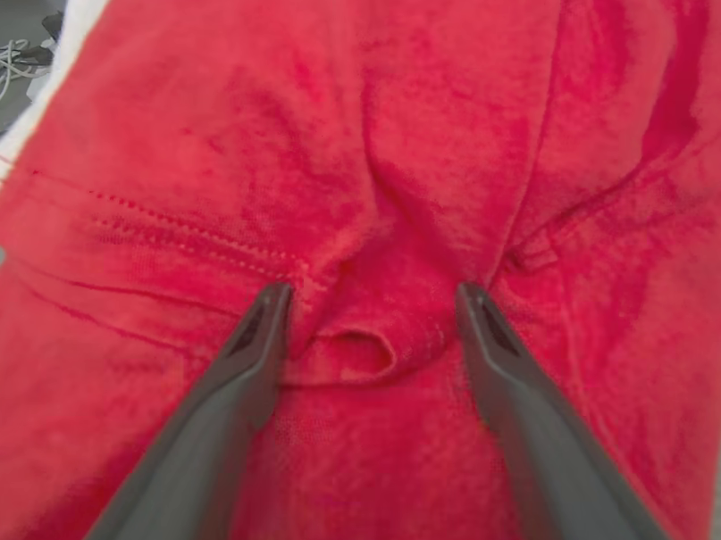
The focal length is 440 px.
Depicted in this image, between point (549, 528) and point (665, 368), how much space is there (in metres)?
0.056

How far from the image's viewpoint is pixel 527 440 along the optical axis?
2.57 inches

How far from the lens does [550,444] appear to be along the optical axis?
0.206 feet

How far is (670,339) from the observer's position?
3.69 inches

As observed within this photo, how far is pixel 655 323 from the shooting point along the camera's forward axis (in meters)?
0.094

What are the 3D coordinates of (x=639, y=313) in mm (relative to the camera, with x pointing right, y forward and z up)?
(62, 93, -10)

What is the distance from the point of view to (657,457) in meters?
0.086

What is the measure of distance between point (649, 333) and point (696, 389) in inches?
0.61

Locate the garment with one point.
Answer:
(443, 137)

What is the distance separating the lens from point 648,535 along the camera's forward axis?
52 millimetres

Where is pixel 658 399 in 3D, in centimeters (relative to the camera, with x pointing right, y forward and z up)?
(6.5, 9.0, -2.8)

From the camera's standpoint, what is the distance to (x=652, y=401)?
0.090 m

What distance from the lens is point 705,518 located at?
0.081 meters
